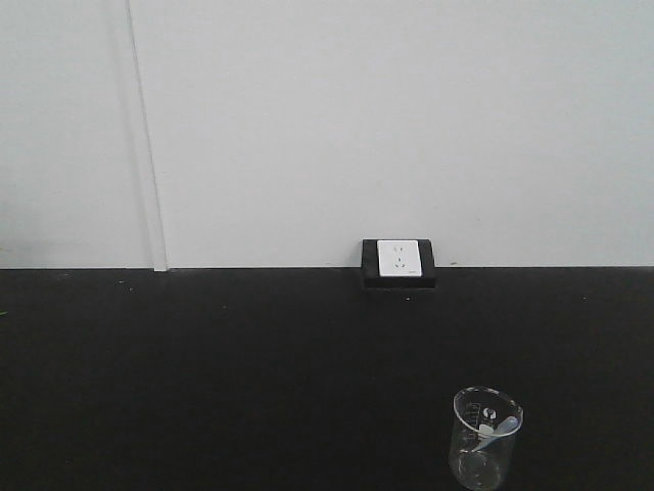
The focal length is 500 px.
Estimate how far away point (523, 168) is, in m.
1.026
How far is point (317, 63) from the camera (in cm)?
92.7
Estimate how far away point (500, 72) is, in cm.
94.9
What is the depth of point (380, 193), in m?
1.036
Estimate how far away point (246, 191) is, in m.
1.030
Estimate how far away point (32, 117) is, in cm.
96.1
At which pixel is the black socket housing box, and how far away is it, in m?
(385, 263), 1.028 m
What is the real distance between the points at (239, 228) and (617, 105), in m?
0.784
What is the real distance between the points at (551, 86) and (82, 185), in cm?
94.8
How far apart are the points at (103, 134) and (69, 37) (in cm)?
17.9
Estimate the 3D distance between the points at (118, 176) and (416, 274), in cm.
63.8
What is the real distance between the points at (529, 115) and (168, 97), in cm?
69.8
